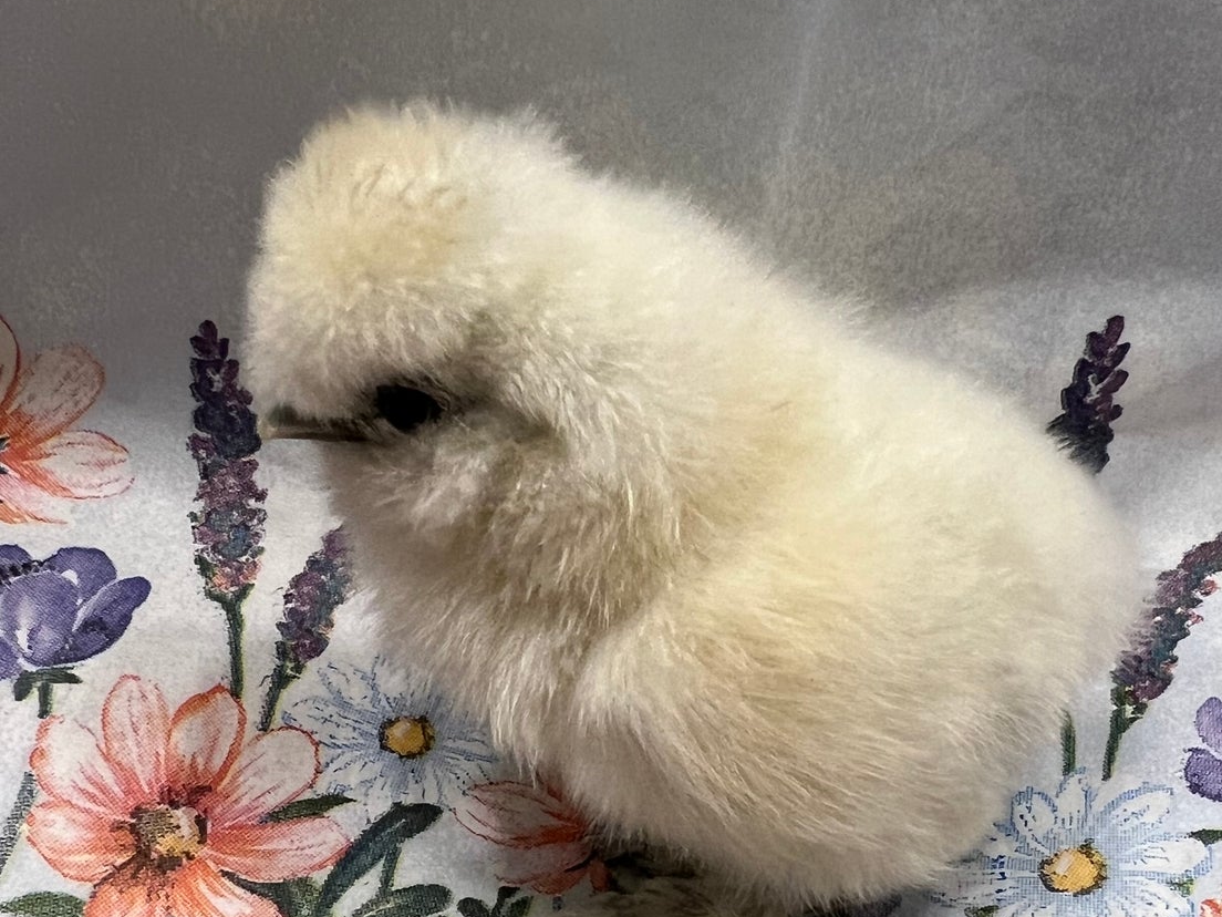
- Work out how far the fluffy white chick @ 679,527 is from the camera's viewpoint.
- 6.8 in
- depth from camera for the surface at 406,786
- 8.2 in
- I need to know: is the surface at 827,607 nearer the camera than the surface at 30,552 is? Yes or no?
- yes
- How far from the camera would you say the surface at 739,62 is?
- 8.7 in
